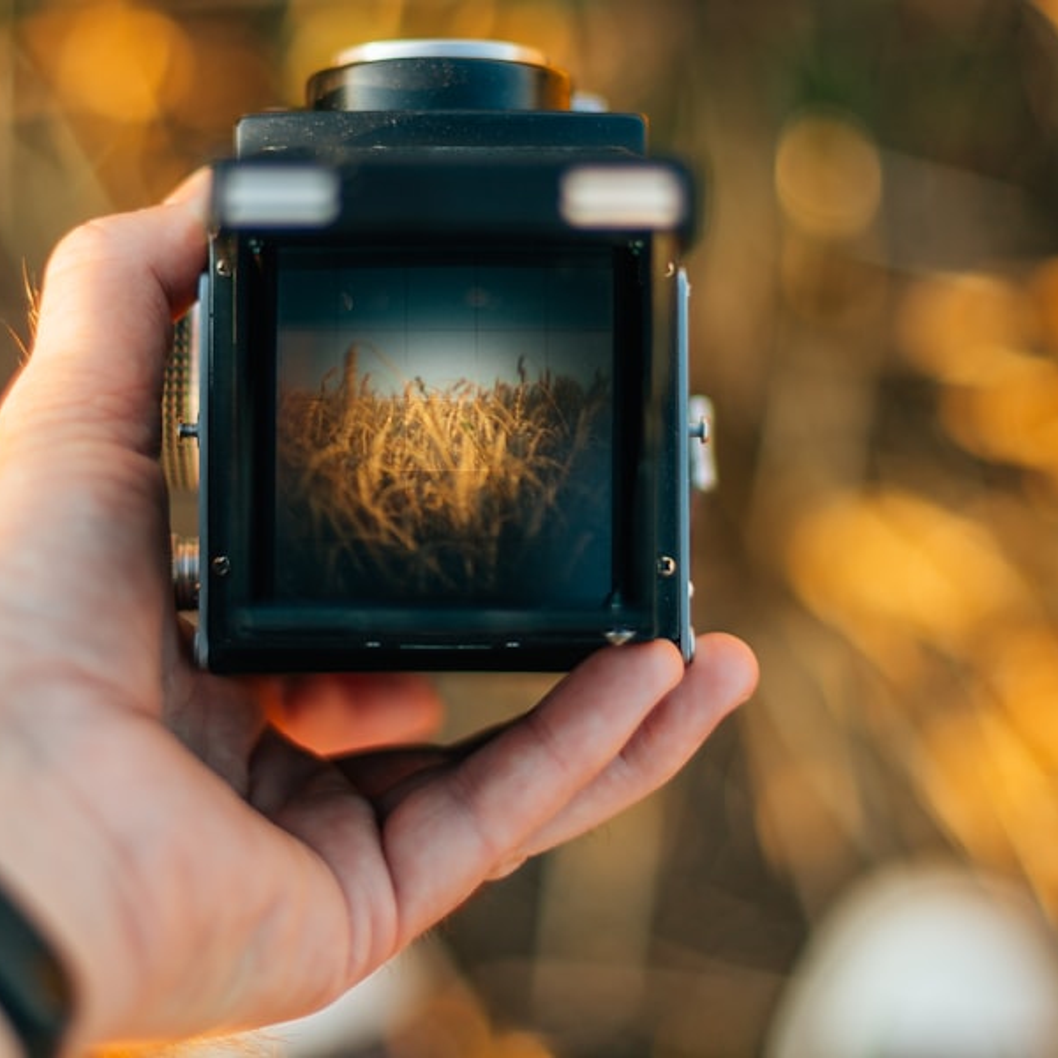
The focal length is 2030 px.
Where along the depth axis is point (621, 693), counting from the camera, in cm? Format: JSON

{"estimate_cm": 34.1}

Tell me how far into the scene the vintage camera at (436, 374) sits, measured from the camera. Give it in cm. Format: JSON

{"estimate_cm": 34.0}

What's the straight distance from the camera lens at (441, 76) over to the vintage camera at (436, 374), in cm? Format: JSON

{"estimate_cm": 5.4}

Estimate the camera's range to the camera lens. Give it in cm. Format: JSON

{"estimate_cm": 35.2}

Could you estimate how far point (330, 801) is from the camera, in cm? Format: JSON

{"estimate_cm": 35.8}

Report the depth value at point (275, 424). Give it in cm. Format: JSON

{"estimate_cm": 33.8}

From the camera, how far is point (568, 390), in cm? Format: JSON

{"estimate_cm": 33.7}

In three-dimensional space, how far apart are point (330, 801) and point (568, 390), in cm? Format: JSON

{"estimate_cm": 8.5}

